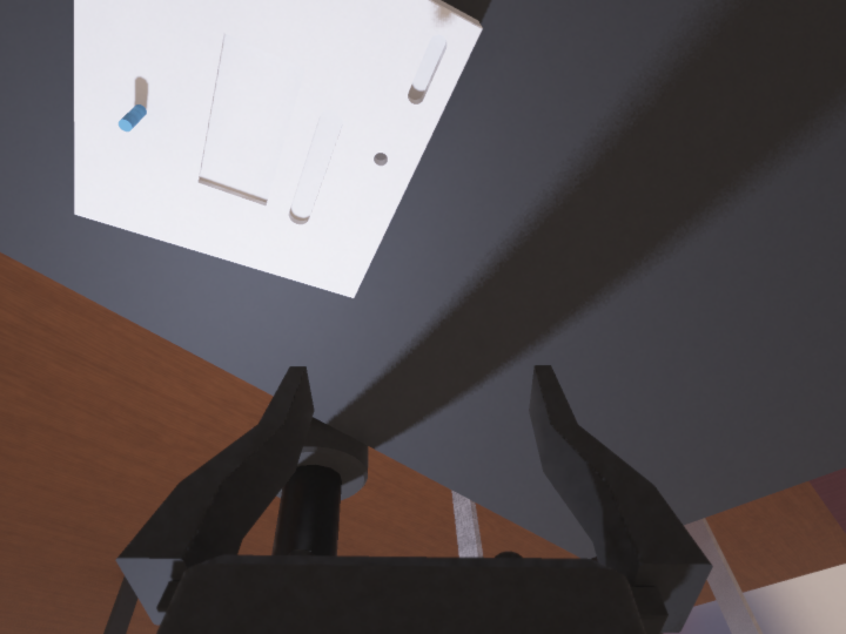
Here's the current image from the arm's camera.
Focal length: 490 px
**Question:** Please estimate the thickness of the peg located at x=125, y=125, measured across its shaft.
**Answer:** 0.5 centimetres

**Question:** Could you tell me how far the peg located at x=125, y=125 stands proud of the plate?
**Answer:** 1.7 centimetres

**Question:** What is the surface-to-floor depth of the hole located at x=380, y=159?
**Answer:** 0.6 centimetres

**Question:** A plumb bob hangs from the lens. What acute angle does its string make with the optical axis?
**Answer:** 43 deg

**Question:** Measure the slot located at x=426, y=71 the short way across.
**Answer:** 0.7 centimetres

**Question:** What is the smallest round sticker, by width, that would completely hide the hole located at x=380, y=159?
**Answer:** 0.7 centimetres

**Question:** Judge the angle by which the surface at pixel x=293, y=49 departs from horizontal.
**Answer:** 0 deg

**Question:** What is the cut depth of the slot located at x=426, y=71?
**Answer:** 0.6 centimetres

